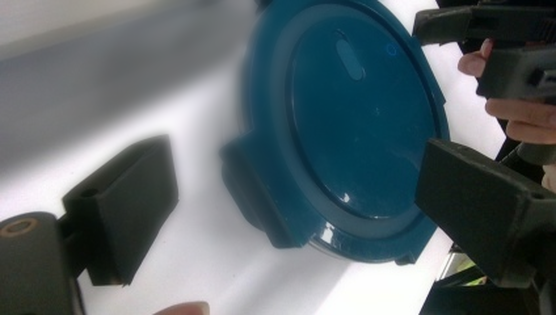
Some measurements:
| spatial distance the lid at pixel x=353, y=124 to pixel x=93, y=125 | 13 centimeters |
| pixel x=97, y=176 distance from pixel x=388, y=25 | 17 centimeters |
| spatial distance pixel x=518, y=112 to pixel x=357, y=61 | 15 centimeters |
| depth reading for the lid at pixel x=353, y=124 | 14 centimeters |
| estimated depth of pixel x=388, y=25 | 17 centimeters |
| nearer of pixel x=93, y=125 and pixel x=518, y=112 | pixel x=93, y=125 |
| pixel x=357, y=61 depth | 15 centimeters |
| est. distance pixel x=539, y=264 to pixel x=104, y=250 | 10 centimeters |
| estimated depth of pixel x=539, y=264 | 7 centimeters |
